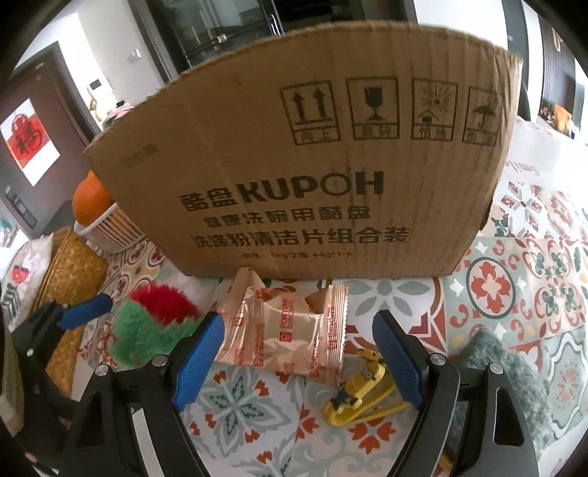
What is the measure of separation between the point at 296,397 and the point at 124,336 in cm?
11.8

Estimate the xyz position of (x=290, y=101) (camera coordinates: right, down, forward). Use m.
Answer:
(-0.002, -0.049, 0.062)

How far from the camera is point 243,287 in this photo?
144mm

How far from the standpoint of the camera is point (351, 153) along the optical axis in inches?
2.99

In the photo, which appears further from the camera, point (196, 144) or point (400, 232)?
point (400, 232)

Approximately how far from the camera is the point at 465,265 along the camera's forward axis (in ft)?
0.470

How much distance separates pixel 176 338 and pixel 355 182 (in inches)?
5.38

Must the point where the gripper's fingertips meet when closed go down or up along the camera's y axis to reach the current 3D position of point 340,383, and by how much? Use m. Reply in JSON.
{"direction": "down", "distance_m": 0.044}

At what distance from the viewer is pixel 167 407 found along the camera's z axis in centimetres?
4.8

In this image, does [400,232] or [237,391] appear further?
[237,391]

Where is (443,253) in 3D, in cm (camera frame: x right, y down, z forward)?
(8.7, 0.0, 11.6)

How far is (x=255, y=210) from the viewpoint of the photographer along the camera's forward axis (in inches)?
4.33

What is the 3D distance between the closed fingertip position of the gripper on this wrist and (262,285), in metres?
0.034

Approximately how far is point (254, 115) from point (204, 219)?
0.072 meters

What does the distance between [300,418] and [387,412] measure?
5.5 cm

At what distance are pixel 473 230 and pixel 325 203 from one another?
0.083 m

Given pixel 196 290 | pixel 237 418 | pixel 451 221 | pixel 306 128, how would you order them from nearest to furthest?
1. pixel 306 128
2. pixel 451 221
3. pixel 237 418
4. pixel 196 290

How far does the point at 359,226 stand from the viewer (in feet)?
0.359

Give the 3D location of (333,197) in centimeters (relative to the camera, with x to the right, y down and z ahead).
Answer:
(1.6, -2.4, 9.6)

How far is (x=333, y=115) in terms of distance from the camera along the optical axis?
0.212 feet

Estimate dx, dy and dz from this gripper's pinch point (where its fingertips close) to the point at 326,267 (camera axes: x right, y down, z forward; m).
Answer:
(0.018, -0.027, 0.018)

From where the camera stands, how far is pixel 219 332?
0.344 ft

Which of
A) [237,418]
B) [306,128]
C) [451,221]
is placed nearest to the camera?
[306,128]

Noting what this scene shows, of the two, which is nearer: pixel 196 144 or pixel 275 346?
pixel 196 144

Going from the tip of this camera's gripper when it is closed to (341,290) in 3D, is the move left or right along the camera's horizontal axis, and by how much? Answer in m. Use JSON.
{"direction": "right", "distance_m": 0.028}

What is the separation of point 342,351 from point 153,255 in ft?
0.804

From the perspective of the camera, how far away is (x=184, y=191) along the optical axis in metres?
0.103
